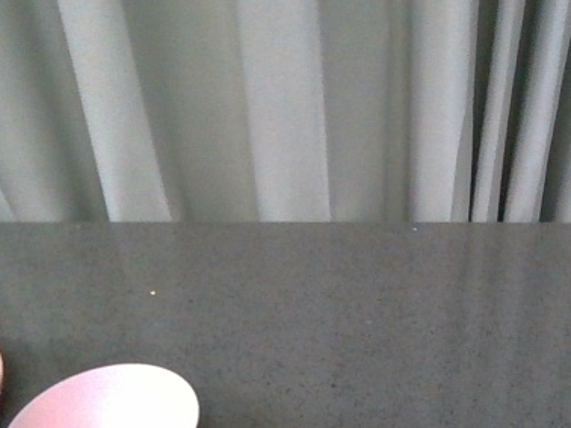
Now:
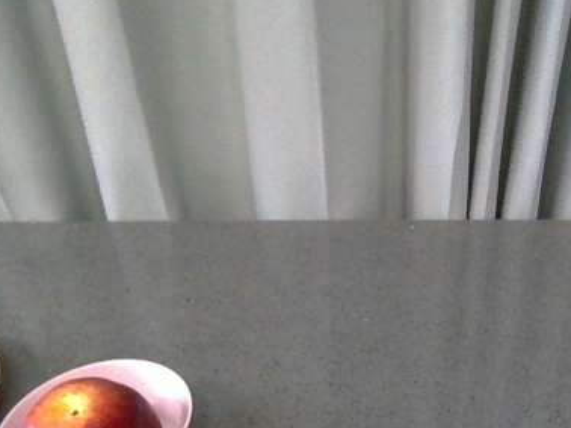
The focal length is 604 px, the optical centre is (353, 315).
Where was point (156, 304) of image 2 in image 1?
[158, 305]
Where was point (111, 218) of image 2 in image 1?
[113, 219]
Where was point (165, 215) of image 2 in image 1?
[168, 216]
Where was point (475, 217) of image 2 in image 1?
[477, 219]
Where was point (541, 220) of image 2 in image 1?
[543, 222]
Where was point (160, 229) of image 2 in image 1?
[163, 229]
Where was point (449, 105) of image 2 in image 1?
[452, 107]
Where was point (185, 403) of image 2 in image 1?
[191, 407]
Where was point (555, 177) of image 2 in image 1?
[557, 180]
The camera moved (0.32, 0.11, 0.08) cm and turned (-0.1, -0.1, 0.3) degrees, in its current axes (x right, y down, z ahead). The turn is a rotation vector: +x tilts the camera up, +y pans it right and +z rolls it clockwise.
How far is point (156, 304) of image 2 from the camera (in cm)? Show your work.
Same point in image 1: (158, 305)
Lens distortion: small
Corrected for the turn = (158, 305) rotated by (0.1, 0.1, -0.3) degrees = (159, 305)
Shift in x = 159 - 156 = 3 px, too small to triangulate
Estimated depth ~ 57.4 cm
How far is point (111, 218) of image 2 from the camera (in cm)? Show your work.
Same point in image 1: (113, 219)
Lens distortion: small
Corrected for the turn = (113, 219) rotated by (0.1, 0.1, -0.3) degrees = (114, 219)
Shift in x = 114 - 111 = 3 px, too small to triangulate
Estimated depth ~ 75.1 cm
